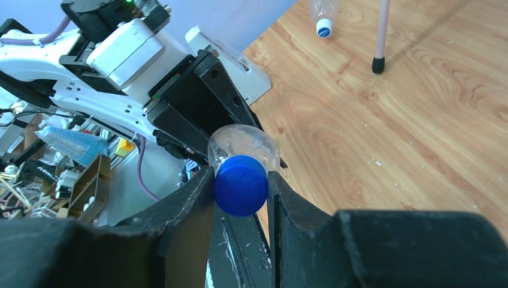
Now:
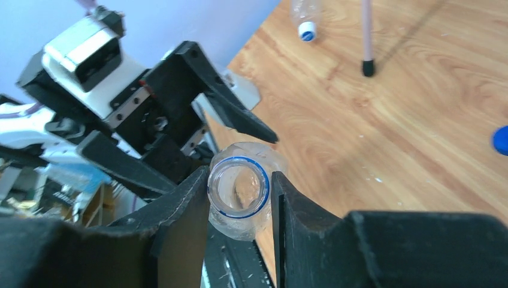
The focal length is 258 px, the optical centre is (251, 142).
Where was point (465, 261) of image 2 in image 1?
on the gripper
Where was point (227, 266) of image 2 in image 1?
[226, 235]
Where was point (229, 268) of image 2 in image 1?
[227, 237]
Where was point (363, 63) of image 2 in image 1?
[374, 61]
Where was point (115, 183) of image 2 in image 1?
[112, 156]
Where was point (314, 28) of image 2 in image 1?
[330, 25]
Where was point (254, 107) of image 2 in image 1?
[265, 93]
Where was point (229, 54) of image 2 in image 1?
[244, 42]
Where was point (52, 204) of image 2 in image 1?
[33, 179]
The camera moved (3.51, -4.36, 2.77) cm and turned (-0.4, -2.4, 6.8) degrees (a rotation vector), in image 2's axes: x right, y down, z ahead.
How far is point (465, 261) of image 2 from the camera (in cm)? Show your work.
Match in image 1: it moves with the camera, so can't triangulate
Depth by eye ≈ 2.9 cm
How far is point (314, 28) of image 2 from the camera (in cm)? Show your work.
Match in image 1: (330, 25)
Lens distortion: small
With the camera's turn undone = (330, 25) rotated by (0.4, 2.4, -6.8) degrees = (327, 12)
Shift in y = 12 - 28 = -16 px
Pixels from centre = 12 - 142 = -130 px
Depth = (focal length × move down - pixels from centre × move ahead) / shift = (258 × (-4.36) - (-130) × 2.77) / (-16) = (-1124.88 - (-360.1)) / (-16) = -764.78 / (-16) = 47.8 cm
